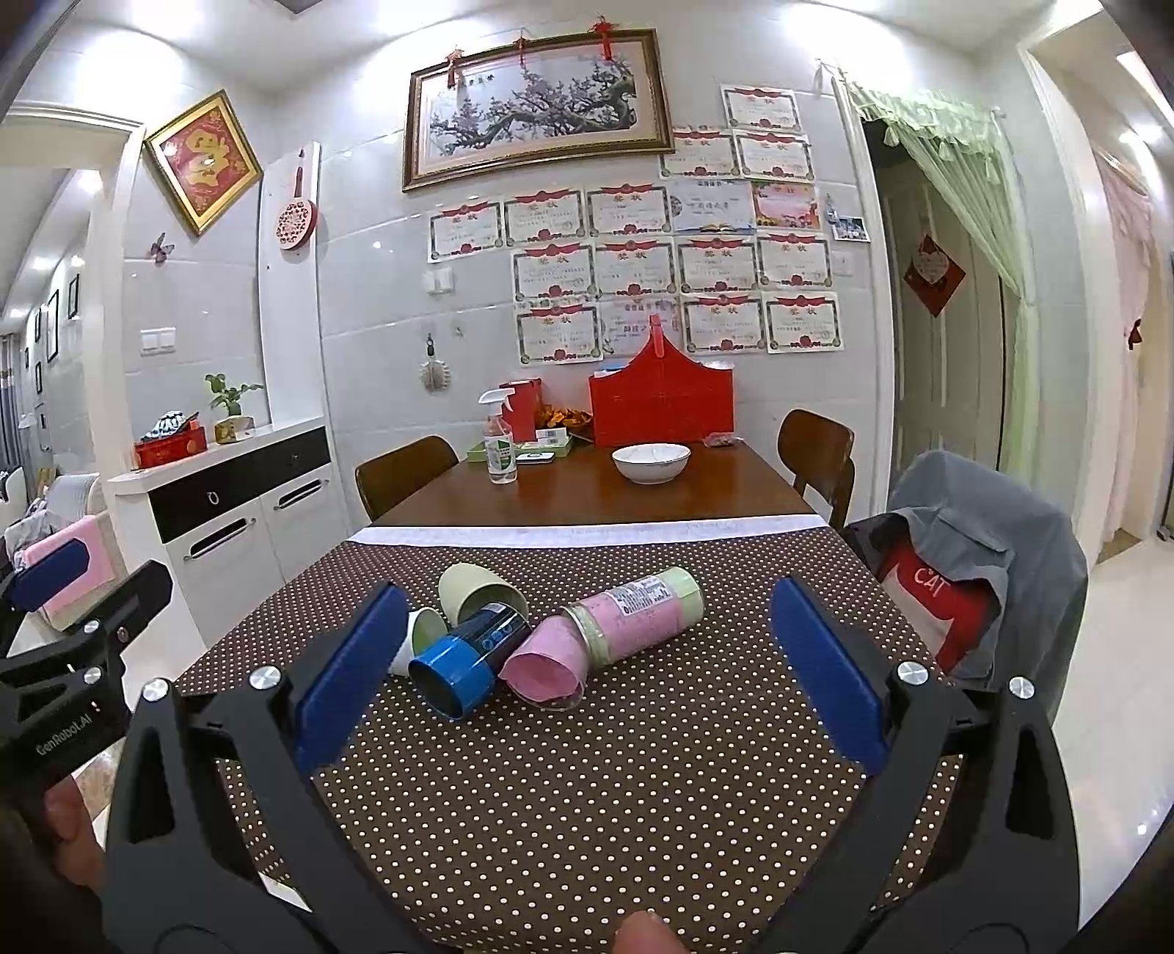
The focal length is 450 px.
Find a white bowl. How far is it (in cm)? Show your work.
Pixel: (642, 461)
Endpoints: (615, 464), (686, 464)
Apparent size = 686 - 615 = 71 px
True size ~ 14.6 cm
Distance = focal length * true size / apparent size = 450 * 14.6 / 71 = 92.5 cm
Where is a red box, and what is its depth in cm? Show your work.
Pixel: (670, 398)
Endpoints: (589, 384), (733, 376)
Apparent size = sqrt((733 - 589)**2 + (384 - 376)**2) = 144 px
True size ~ 41.5 cm
Distance = focal length * true size / apparent size = 450 * 41.5 / 144 = 129.7 cm
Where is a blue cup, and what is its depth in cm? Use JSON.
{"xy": [454, 674], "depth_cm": 32.0}
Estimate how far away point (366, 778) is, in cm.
25.3
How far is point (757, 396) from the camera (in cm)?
142.9
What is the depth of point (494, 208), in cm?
136.9
